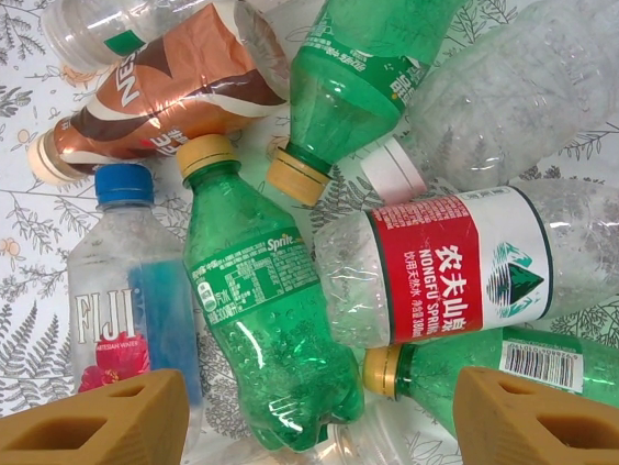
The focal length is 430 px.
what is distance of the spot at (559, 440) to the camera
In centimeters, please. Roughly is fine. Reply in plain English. From the lens, the spot at (559, 440) is about 6 cm away.
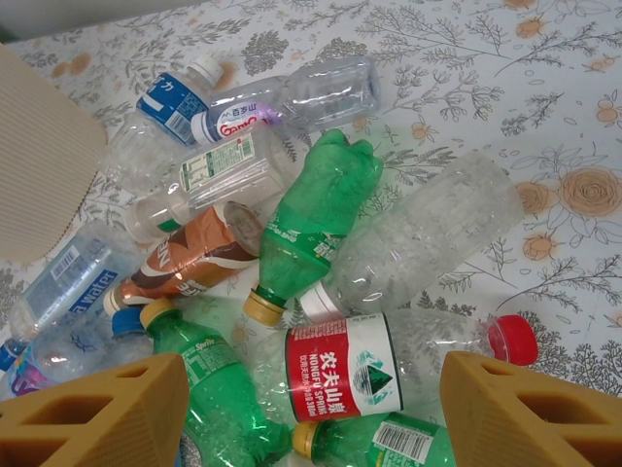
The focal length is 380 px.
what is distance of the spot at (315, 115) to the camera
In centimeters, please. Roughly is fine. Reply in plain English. From the lens, the spot at (315, 115) is about 34 cm away.
